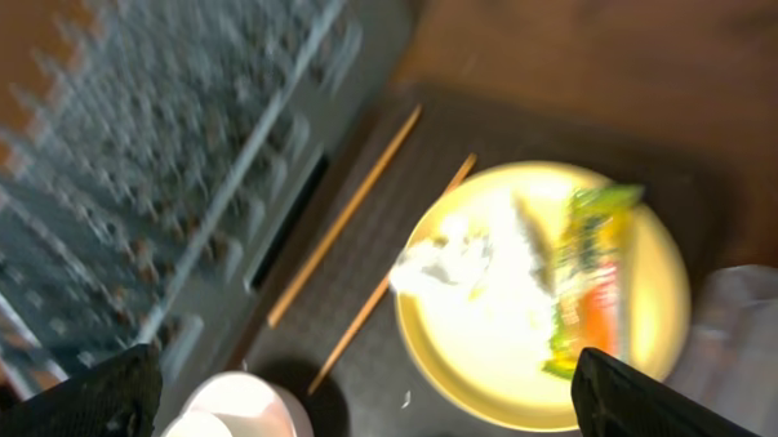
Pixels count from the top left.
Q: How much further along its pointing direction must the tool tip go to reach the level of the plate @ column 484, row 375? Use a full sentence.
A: The approach depth from the fingertips to the plate @ column 484, row 375 is about 0.161 metres.
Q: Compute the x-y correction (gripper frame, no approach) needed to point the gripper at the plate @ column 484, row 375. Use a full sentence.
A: Aligning the claw with the plate @ column 484, row 375 in gripper coordinates takes 0.088 metres to the right and 0.152 metres down.
